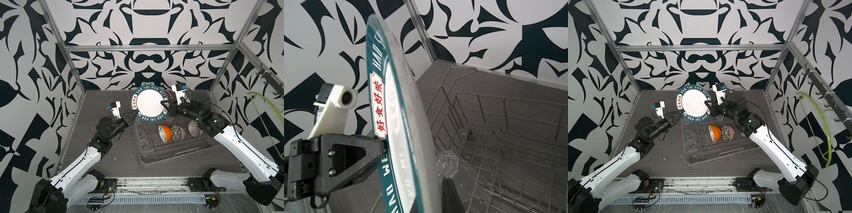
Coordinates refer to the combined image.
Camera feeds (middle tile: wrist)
Using depth, how far is the spot at (330, 104) from the spot at (448, 37)? Use cm. 61.3
I need to know if the spot at (330, 104) is closer than 50 centimetres to the camera. Yes.
Give the 3D distance separating the spot at (410, 31) and the spot at (427, 17). Use cm. 10.8
When you look at this photo, can you tell me which of the two, the spot at (410, 31) or the spot at (381, 181), is positioned farther away from the camera that took it? spot at (410, 31)
Estimate the distance between the camera and the spot at (427, 17). Use cm. 73.8
Report the depth value at the spot at (384, 114). Use cm. 19.7
camera distance: the spot at (470, 148) less than the spot at (448, 37)? Yes.
